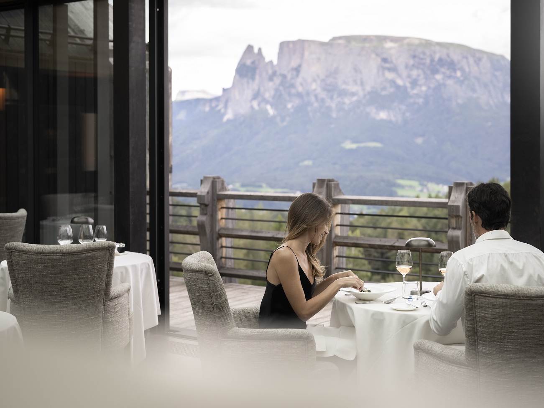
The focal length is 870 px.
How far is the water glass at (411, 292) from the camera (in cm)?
419.9
